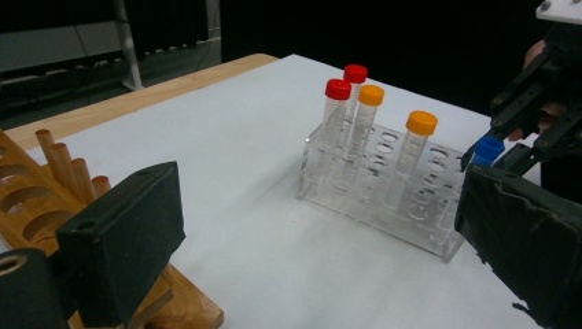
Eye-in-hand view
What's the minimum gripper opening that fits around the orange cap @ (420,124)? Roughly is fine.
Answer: 2 cm
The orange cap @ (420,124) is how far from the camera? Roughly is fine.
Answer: 22 cm
